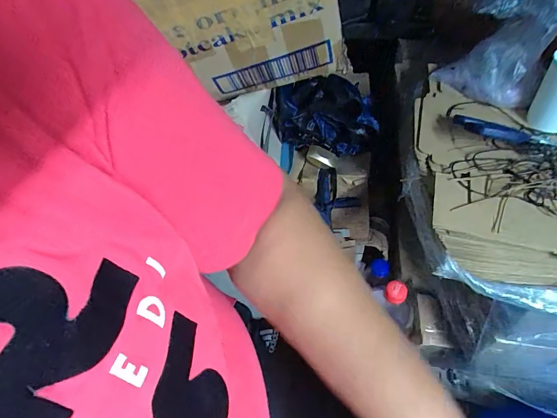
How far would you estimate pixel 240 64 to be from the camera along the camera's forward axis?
445mm

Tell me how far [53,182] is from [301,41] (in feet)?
1.23

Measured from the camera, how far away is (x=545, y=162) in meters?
0.41

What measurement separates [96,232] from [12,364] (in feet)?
0.17

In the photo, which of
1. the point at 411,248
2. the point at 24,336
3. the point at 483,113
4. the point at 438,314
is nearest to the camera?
the point at 24,336

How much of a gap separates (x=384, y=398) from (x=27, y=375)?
0.18m

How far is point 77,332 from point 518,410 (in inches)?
25.04

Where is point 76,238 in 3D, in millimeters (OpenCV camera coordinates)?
(-77, 11, 132)

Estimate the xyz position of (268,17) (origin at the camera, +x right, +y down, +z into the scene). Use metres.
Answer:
(-0.011, -0.219, 0.394)

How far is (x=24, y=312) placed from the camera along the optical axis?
11.4cm

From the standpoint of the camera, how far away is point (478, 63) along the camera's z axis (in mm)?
493

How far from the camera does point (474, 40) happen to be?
508 millimetres

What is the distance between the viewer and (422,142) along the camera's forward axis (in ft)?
1.48

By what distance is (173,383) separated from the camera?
143 millimetres

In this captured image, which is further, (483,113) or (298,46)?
(483,113)

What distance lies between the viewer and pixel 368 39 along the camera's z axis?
765 millimetres

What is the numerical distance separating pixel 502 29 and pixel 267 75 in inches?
13.06

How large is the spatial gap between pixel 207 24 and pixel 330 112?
224 millimetres

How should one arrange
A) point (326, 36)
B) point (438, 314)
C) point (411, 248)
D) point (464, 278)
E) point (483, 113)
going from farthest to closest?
1. point (411, 248)
2. point (438, 314)
3. point (483, 113)
4. point (326, 36)
5. point (464, 278)

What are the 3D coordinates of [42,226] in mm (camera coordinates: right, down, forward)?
(-83, 6, 121)

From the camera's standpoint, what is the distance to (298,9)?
389 millimetres

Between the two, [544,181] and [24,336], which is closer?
[24,336]

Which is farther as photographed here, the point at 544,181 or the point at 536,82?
the point at 536,82
